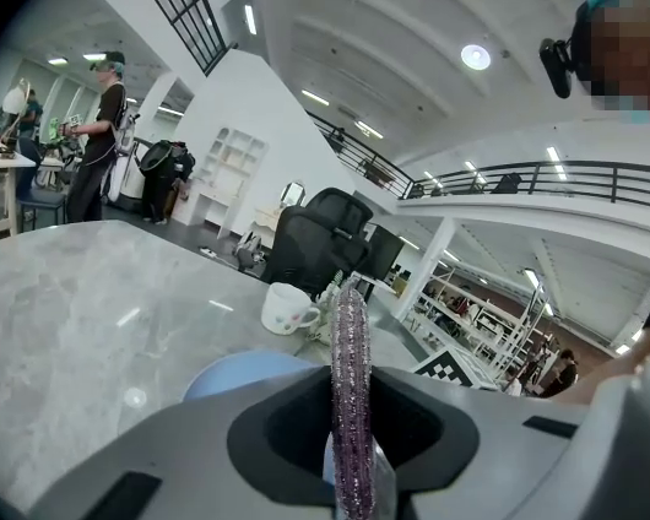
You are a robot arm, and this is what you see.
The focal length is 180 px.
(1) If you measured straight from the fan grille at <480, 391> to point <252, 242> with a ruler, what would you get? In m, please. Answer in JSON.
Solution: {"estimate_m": null}
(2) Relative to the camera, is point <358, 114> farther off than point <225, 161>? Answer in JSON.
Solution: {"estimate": true}
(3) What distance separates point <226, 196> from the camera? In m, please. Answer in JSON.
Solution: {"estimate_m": 3.16}
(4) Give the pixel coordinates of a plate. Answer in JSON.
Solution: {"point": [240, 373]}
